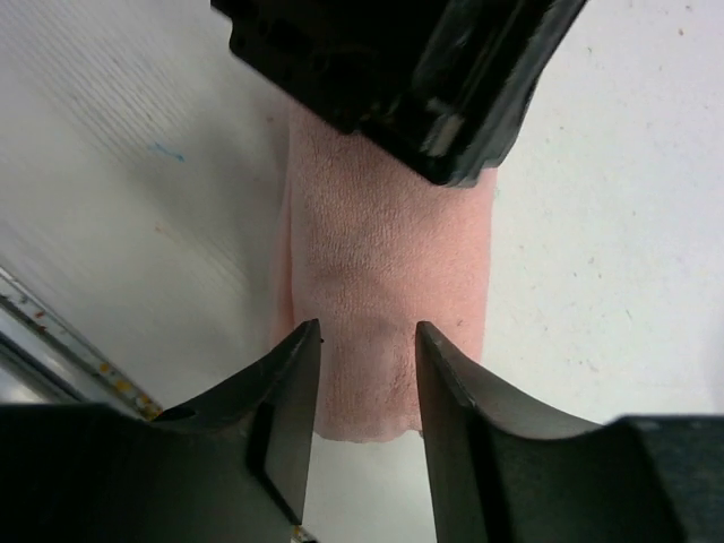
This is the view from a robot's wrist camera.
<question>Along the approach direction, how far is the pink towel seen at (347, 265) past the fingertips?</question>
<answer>0.3 in along the approach axis.</answer>
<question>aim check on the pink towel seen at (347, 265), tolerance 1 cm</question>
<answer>no</answer>
